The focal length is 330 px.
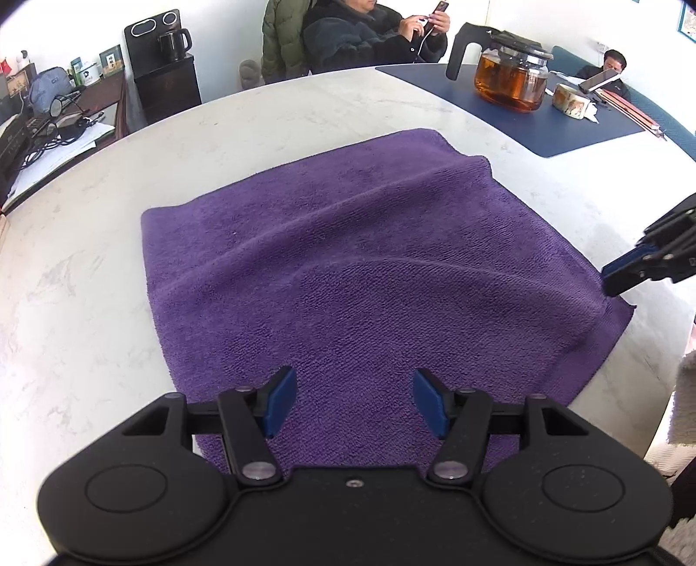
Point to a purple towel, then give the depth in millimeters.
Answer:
[349,261], 221 millimeters

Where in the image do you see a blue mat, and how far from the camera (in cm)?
[544,127], 41.4 cm

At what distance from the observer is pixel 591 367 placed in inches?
7.02

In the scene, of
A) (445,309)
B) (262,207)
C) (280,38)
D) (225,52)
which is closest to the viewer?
(445,309)

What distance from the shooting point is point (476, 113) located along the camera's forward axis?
410mm

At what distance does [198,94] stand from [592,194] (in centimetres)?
179.4

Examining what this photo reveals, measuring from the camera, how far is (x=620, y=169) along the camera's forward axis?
37.2 cm

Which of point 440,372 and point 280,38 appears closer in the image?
point 440,372

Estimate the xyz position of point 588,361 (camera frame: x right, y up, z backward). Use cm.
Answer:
(15.8, -4.2, -18.1)

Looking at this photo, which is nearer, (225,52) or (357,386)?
(357,386)

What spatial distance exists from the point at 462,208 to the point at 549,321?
11.9cm

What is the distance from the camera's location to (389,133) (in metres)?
0.349

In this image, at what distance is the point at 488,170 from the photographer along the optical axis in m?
0.298

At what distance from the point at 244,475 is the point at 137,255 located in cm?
25.5

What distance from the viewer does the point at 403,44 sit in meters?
0.885

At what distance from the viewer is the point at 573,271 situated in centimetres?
22.6

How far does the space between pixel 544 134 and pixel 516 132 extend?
62mm

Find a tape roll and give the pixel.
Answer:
(570, 102)

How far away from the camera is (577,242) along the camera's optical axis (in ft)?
0.847

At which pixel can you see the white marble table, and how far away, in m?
[86, 284], 0.218 m

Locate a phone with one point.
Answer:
(441,6)

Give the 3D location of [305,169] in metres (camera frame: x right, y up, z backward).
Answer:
(-0.051, 0.124, -0.294)
